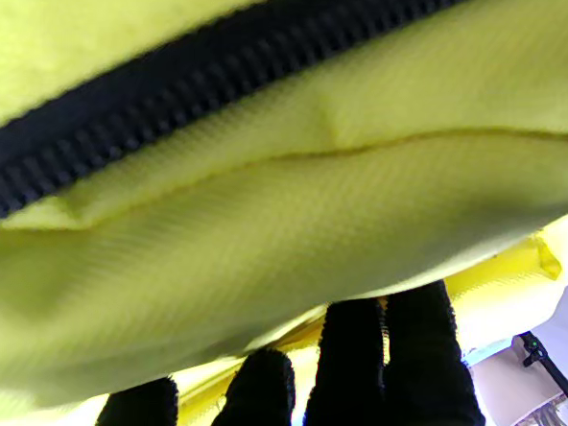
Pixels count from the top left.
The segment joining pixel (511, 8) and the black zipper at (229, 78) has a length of 33 millimeters.
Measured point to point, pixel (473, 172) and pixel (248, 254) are 30 millimeters apart.
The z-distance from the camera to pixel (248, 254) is 65 millimeters.
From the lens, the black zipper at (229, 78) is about 55 millimeters away.
